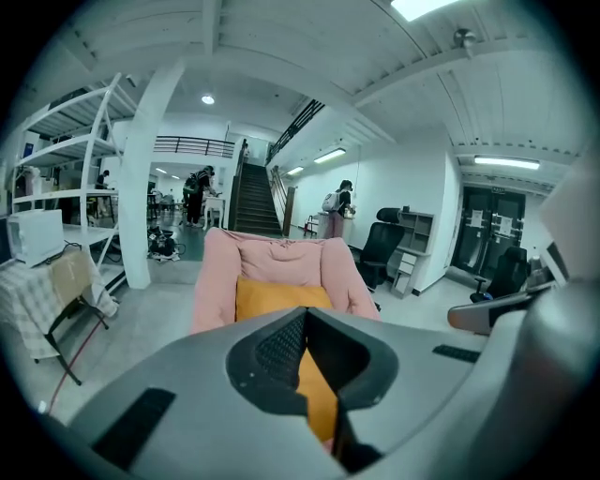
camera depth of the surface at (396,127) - 1.87 metres.
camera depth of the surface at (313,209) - 4.67 metres.
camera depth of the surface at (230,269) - 0.44 metres.
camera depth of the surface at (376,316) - 0.47 metres.
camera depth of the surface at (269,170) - 5.62 metres.
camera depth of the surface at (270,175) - 5.57 metres.
